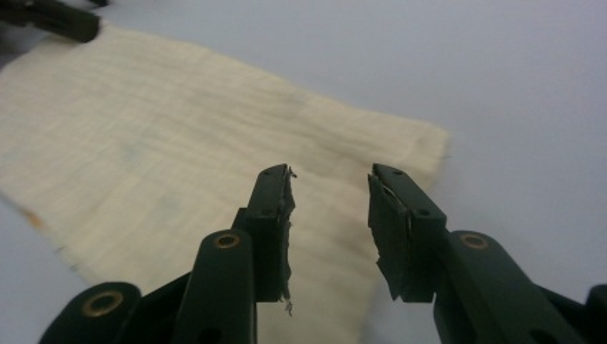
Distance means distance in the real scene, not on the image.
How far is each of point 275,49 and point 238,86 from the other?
0.130 ft

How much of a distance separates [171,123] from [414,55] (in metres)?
0.157

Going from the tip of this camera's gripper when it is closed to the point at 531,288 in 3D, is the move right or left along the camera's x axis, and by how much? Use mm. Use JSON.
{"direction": "right", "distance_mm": 32}

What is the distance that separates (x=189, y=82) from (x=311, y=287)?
15.5cm

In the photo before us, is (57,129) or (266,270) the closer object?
(266,270)

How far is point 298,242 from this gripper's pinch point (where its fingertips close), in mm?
44

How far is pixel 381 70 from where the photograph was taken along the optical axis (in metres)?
0.191

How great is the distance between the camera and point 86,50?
243 mm

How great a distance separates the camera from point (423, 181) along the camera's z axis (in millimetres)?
151

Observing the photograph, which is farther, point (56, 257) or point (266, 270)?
point (56, 257)

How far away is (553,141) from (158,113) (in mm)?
222

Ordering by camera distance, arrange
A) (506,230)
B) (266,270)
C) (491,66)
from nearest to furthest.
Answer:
1. (266,270)
2. (506,230)
3. (491,66)

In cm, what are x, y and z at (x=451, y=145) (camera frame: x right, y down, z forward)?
(7.6, -1.3, 15.9)

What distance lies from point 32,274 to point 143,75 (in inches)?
5.41

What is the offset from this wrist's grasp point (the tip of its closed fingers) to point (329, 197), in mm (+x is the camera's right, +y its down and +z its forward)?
(5, 6, 42)

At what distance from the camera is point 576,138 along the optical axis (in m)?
0.151

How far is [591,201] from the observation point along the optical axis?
0.445 feet

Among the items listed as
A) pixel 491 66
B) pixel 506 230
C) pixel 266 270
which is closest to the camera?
pixel 266 270

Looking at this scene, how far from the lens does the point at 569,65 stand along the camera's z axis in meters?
0.172

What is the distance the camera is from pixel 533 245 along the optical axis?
0.428 ft

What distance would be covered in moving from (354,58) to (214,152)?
0.349 feet

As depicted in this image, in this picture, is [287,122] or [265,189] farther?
[287,122]

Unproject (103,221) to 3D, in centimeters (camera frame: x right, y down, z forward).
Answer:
(-10.7, 2.7, 16.6)

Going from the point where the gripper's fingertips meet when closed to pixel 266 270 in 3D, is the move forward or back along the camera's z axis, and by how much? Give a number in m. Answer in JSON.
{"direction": "back", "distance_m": 0.037}

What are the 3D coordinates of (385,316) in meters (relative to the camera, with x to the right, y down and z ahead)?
(0.034, 0.059, 0.126)

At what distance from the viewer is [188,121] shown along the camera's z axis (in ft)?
0.630

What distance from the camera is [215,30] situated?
0.234 meters
